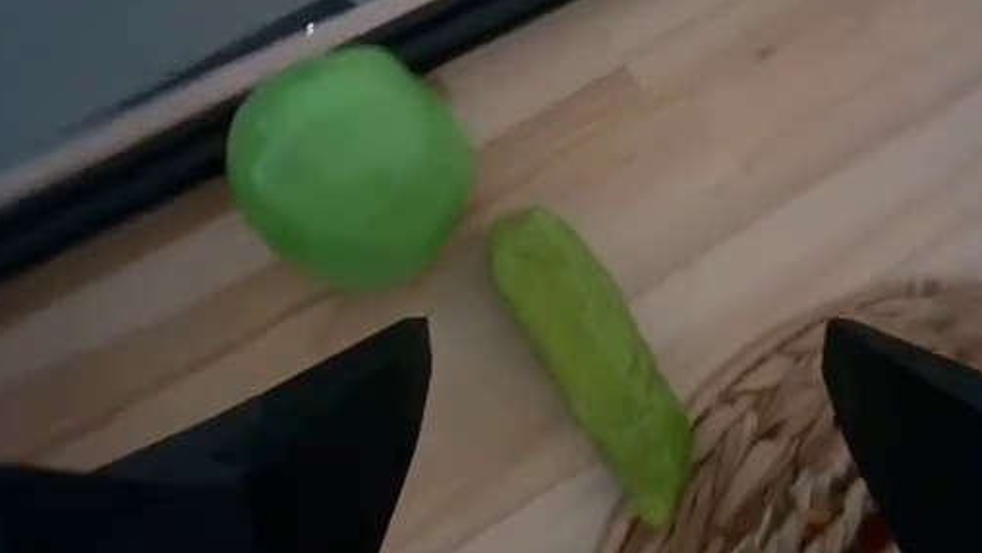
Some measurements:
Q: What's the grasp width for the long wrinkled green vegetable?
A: Around 35 millimetres
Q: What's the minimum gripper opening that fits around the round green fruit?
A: Around 78 millimetres
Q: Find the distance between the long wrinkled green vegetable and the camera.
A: Around 234 millimetres
